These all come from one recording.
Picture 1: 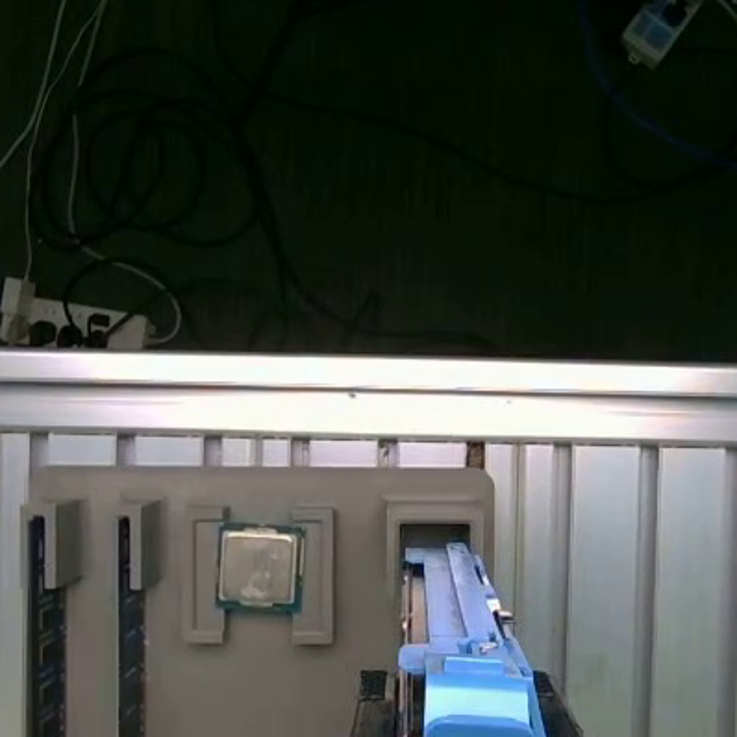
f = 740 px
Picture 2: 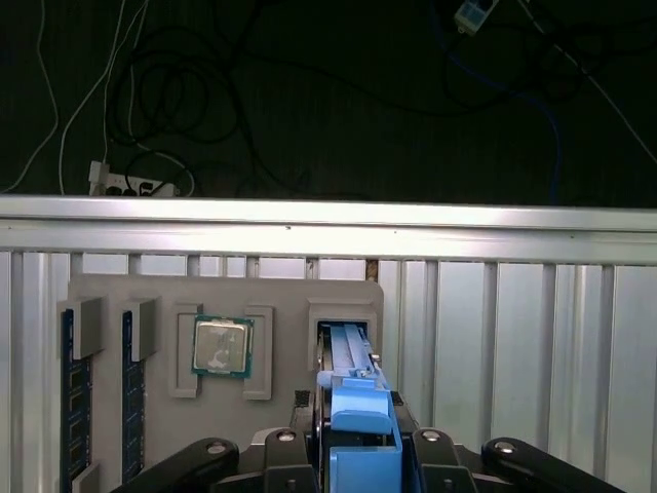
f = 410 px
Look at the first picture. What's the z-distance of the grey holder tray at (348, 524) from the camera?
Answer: It's roughly 12.8 inches from the lens.
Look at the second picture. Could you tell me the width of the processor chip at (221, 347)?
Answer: roughly 1.4 inches
